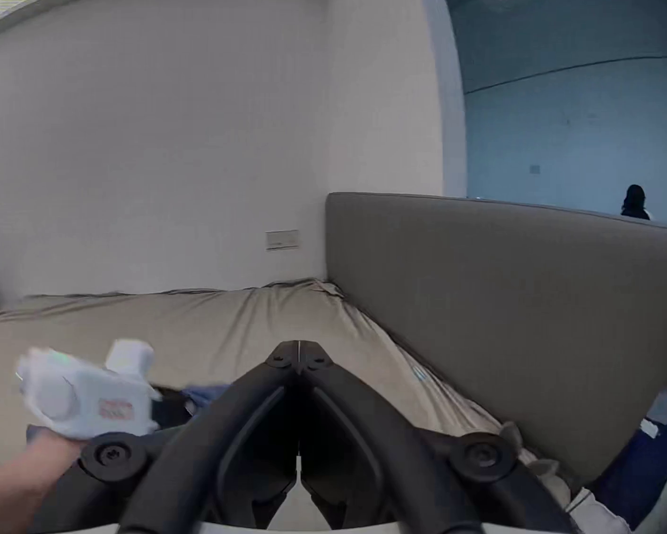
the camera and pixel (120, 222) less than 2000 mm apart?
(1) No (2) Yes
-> (2) Yes
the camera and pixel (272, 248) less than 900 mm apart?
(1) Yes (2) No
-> (2) No
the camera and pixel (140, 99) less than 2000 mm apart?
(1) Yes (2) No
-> (1) Yes
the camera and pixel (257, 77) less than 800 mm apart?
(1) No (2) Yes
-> (1) No
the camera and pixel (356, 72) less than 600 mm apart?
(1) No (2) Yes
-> (1) No
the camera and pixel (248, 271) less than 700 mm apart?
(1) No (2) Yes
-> (1) No
